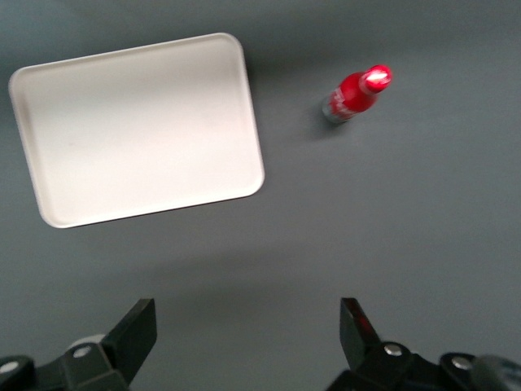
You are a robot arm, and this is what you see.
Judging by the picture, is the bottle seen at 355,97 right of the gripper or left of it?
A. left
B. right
B
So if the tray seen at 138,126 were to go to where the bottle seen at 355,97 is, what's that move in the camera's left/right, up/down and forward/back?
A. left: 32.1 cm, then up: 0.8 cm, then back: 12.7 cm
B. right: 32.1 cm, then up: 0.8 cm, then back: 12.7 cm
B
